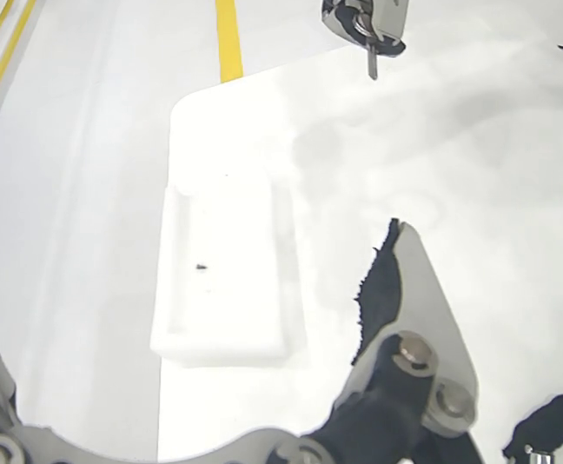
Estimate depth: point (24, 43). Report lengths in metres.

2.479

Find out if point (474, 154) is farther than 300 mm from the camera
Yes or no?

Yes

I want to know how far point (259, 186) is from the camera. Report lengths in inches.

24.6

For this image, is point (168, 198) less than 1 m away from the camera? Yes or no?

Yes

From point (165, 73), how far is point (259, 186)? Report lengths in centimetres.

152.3

